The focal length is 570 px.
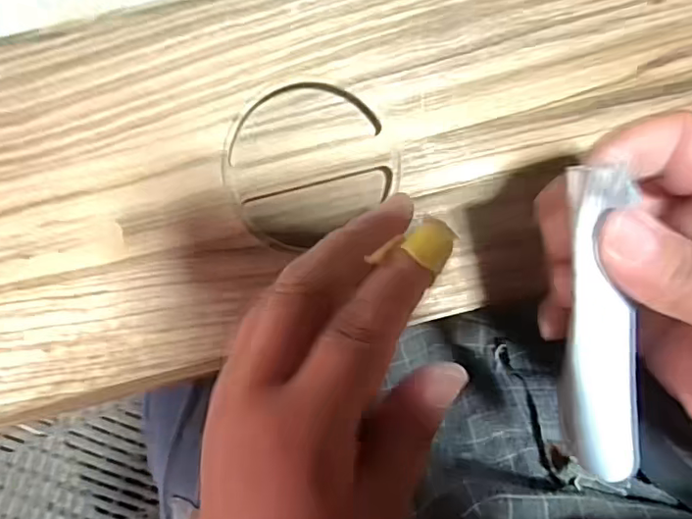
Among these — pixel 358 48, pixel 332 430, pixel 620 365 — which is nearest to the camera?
pixel 332 430

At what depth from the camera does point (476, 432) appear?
0.998 ft

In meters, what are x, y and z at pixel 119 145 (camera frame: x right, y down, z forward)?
(-0.094, -0.047, 0.237)

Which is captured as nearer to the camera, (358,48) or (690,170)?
(690,170)

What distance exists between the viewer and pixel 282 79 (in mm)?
238

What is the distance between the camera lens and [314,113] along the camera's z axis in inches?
10.04

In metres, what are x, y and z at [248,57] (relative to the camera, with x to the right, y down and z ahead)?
(-0.040, -0.083, 0.235)

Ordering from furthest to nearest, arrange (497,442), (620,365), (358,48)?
(497,442) → (358,48) → (620,365)

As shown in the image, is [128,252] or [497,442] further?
[497,442]

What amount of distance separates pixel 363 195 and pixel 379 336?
0.098m

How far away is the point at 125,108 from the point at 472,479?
22.3 centimetres

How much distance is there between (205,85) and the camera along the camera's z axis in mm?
236

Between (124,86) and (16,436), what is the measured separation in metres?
1.088

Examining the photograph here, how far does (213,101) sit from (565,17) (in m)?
0.152

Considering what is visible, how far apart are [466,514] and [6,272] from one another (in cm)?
22.4

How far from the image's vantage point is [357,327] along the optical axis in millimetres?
173

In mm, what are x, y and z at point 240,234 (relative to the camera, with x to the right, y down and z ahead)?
(-45, -10, 242)

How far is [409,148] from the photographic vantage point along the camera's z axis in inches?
9.59

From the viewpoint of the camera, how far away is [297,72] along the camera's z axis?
0.779ft

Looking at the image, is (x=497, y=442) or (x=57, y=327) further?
(x=497, y=442)

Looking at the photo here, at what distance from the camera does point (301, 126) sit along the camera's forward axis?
9.98 inches

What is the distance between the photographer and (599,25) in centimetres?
24.3
